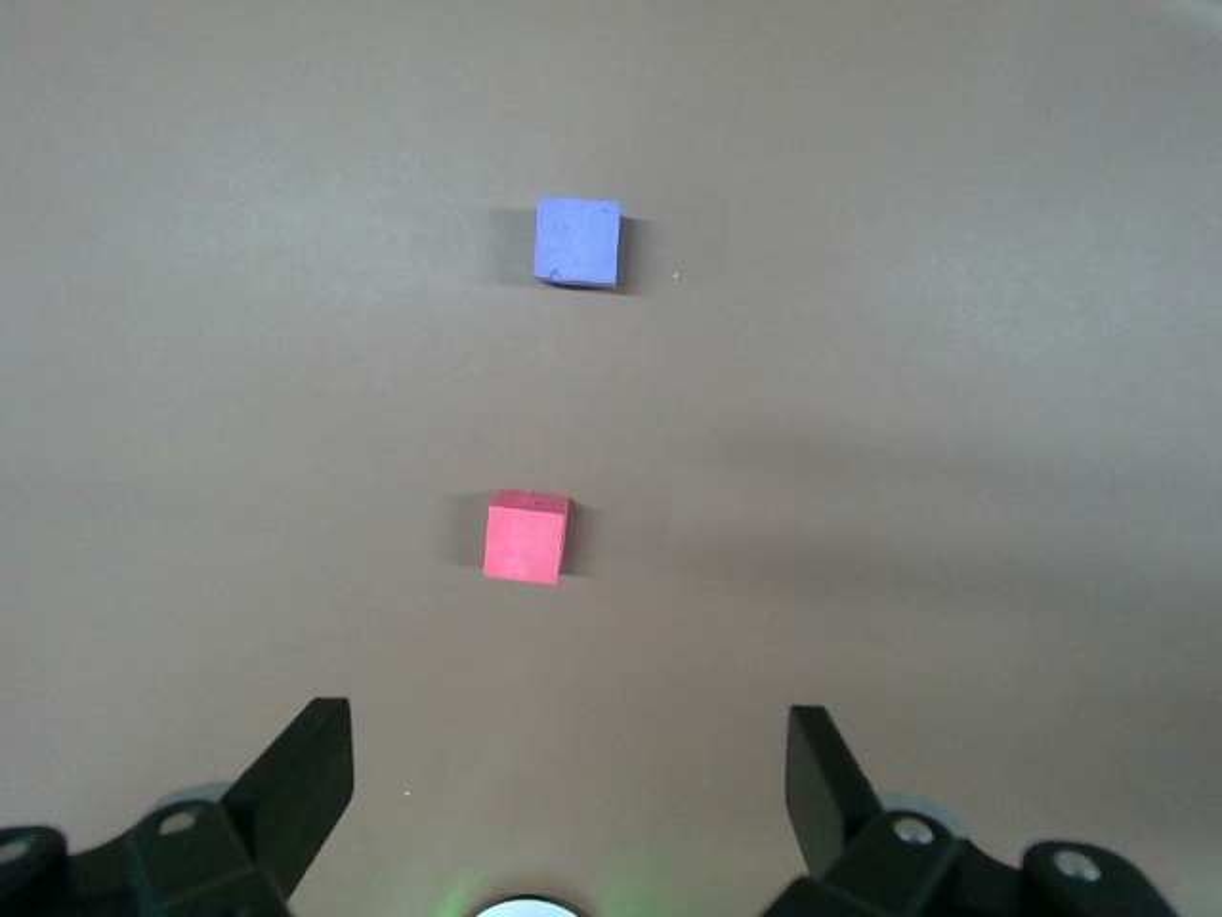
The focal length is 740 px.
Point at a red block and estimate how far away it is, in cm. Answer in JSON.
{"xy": [524, 549], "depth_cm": 59.2}
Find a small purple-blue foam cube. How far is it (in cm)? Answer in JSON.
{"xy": [575, 230], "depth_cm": 54.6}
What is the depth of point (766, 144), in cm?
59.3
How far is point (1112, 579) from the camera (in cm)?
66.0
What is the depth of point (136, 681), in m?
0.671
